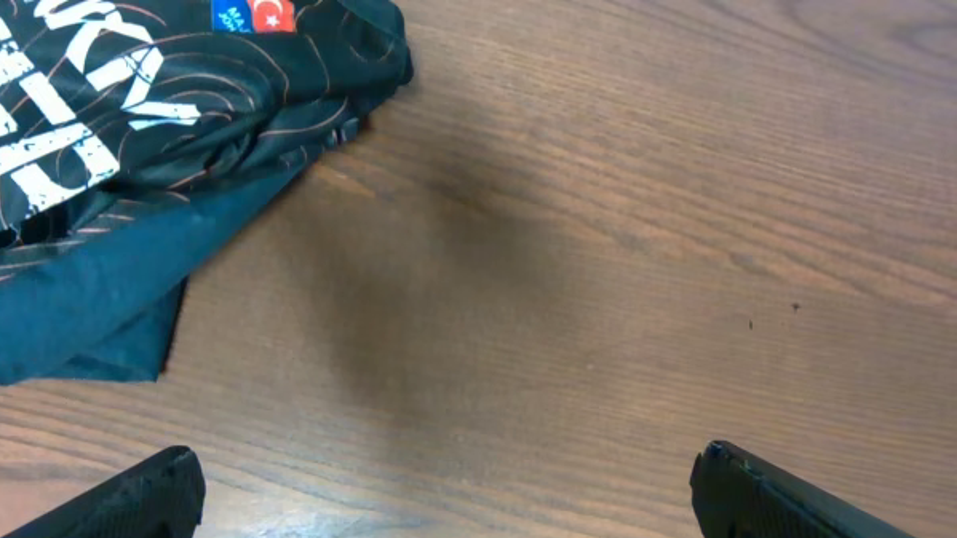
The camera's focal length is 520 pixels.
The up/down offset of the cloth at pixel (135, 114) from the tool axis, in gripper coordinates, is 4.2 cm up.
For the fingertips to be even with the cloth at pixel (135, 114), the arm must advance 15.8 cm.
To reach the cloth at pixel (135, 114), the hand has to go left.
